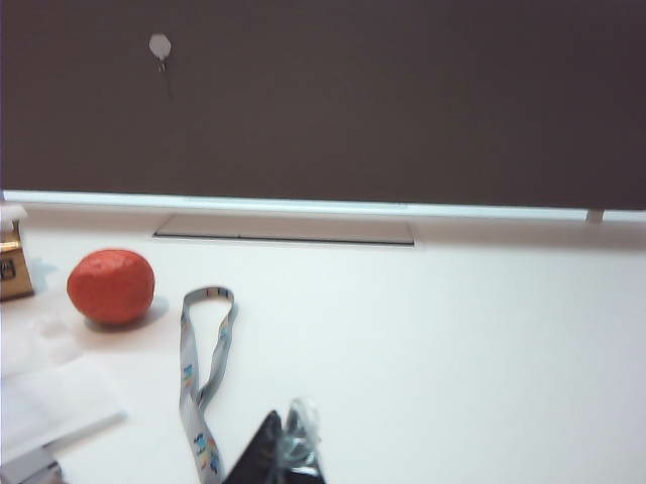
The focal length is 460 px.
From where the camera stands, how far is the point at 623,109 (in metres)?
0.66

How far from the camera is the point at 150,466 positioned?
0.29 metres

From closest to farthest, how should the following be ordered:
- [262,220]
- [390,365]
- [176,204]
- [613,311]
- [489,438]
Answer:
[489,438]
[390,365]
[613,311]
[262,220]
[176,204]

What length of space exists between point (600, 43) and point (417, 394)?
562 millimetres

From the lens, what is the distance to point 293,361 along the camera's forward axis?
1.291ft

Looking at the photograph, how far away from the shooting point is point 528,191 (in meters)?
0.72

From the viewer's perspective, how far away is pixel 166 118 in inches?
27.39

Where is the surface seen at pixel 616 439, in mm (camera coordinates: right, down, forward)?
(201, 139, 321)

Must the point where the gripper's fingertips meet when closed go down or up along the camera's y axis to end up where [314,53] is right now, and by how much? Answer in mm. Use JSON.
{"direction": "up", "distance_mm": 300}

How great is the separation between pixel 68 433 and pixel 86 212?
19.99 inches

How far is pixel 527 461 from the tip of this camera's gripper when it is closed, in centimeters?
27.1

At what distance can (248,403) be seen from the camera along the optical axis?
34.5 cm

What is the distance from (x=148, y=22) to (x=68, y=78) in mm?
151

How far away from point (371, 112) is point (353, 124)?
3.2cm

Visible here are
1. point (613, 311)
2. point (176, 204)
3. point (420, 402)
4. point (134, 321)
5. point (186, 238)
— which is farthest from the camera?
point (176, 204)

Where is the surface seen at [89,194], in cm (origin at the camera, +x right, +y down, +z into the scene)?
(-39.0, -7.6, 75.2)

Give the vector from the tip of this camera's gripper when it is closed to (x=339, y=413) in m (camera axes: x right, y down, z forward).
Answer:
(0.017, 0.090, 0.242)

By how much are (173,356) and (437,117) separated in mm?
495

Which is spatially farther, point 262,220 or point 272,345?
point 262,220

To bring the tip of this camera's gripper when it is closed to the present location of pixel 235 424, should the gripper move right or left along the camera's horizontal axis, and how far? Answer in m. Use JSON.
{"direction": "left", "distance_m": 0.057}

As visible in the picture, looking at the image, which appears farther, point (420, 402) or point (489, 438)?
point (420, 402)

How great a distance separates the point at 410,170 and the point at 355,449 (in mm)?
488

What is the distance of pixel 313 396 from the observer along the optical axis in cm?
35.4

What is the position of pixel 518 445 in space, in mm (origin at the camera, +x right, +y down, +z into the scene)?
(129, 140, 315)

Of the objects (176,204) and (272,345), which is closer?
(272,345)

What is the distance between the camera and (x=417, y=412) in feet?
1.12

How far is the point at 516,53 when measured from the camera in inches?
25.13
